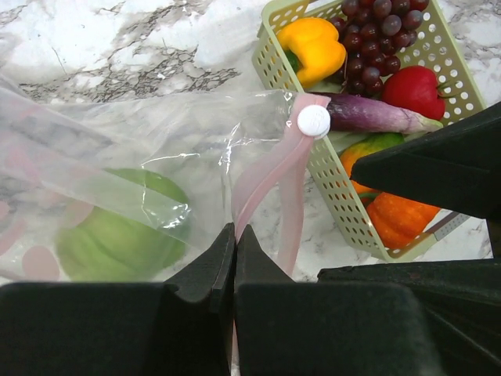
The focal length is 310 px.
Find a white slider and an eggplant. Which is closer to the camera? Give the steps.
White slider: pixel (314, 120), depth ≈ 14.9 cm
Eggplant: pixel (376, 116), depth ≈ 34.2 cm
Comparison: 14.9 < 34.2
Answer: white slider
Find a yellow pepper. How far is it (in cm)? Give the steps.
Pixel: (313, 47)
Edges: (298, 19), (329, 76)
Size in the image = sqrt((329 - 298)^2 + (76 - 19)^2) = 65 px
Actual size ≈ 6.6 cm
Depth = focal length * actual size / size in the image = 310 * 6.6 / 65 = 31.5 cm
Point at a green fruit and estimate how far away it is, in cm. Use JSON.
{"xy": [117, 234], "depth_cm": 31.6}
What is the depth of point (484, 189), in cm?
15.7
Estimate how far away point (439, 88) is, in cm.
36.2
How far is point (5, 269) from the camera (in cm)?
31.6
